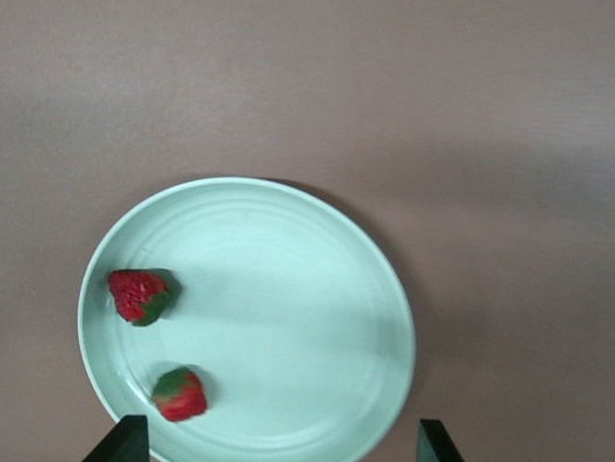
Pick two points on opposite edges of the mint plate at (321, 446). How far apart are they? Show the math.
Physical size ≈ 19.7 cm
Edge pixels: (123, 217), (370, 449)
Size in the image = sqrt((370 - 123)^2 + (449 - 217)^2) = 339 px
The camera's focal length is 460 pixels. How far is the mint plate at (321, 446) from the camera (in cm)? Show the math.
Distance from the camera = focal length * physical size / size in the image = 460 * 19.7 / 339 = 26.7 cm
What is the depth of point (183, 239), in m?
0.271
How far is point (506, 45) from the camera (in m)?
0.231
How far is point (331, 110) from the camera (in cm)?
24.7
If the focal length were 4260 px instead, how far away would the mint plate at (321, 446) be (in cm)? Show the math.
Distance from the camera = focal length * physical size / size in the image = 4260 * 19.7 / 339 = 247.6 cm
